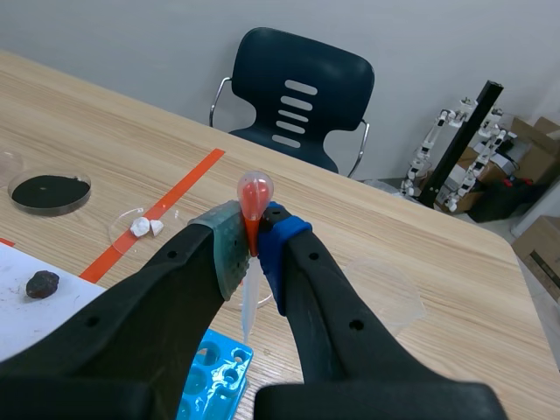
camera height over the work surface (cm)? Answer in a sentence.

It's 32.2 cm up.

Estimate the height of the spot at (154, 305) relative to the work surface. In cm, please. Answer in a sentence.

Its height is 26.1 cm.

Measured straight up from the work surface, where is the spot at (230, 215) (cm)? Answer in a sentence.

It's 25.5 cm up.

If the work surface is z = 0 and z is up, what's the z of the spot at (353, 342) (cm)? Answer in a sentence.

Its height is 27.5 cm.

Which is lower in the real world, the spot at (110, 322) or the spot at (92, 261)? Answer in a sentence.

It's the spot at (92, 261).

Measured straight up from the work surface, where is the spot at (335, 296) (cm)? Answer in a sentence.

Its height is 27.2 cm.

